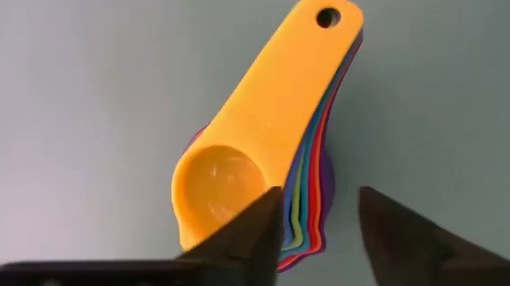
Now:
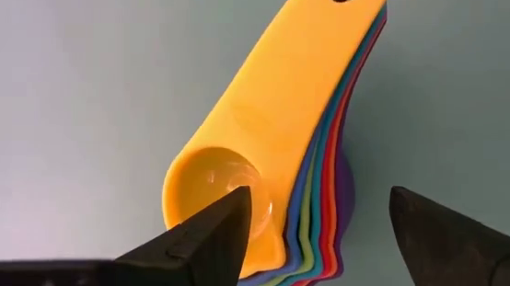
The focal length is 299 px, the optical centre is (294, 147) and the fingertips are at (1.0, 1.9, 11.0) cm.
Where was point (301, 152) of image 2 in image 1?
[293, 151]
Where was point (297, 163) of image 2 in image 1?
[290, 160]
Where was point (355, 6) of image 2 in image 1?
[337, 33]
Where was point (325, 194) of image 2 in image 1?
[312, 184]
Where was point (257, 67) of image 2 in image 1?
[257, 80]
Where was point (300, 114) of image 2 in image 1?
[294, 119]
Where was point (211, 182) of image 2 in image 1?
[213, 175]
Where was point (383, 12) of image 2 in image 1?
[359, 36]
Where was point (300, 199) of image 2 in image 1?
[292, 189]
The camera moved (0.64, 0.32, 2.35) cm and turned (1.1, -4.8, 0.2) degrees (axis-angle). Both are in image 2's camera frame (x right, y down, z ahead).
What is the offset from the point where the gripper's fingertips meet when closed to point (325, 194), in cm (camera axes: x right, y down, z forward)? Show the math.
Same point in image 1: (312, 184)
Lens distortion: small, but there's too little parallax to triangulate reliably
Depth by eye ~ 10.4 cm
Right of the camera = (x - centre x) * depth / focal length = (325 - 294) * 10.4 / 299 = 1.1 cm
Down from the camera = (y - centre y) * depth / focal length = (194 - 147) * 10.4 / 299 = 1.6 cm
Offset = (right, down, depth) - fingertips = (1.1, 1.6, 10.4) - (1.0, 1.9, 11.0) = (0.1, -0.3, -0.6) cm
Between the fingers? yes
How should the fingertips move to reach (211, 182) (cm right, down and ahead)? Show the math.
Same point in image 1: (213, 175)
Lens distortion: small
Corrected for the turn = (213, 175) rotated by (-1.1, 4.8, -0.2) degrees = (239, 180)
Shift in x = 239 - 211 = 28 px
Pixels from centre = 239 - 294 = -55 px
Depth = (focal length * move right - pixels from centre * move ahead) / shift = (299 * 0.64 - (-55) * 2.35) / 28 = (191.36 - (-129.25)) / 28 = 320.61 / 28 = 11.5 cm
Right of the camera = (x - centre x) * depth / focal length = (211 - 294) * 11.5 / 299 = -3.2 cm
Down from the camera = (y - centre y) * depth / focal length = (182 - 147) * 11.5 / 299 = 1.3 cm
Offset = (right, down, depth) - fingertips = (-3.2, 1.3, 11.5) - (1.0, 1.9, 11.0) = (-4.2, -0.6, 0.5) cm
Between the fingers? maybe
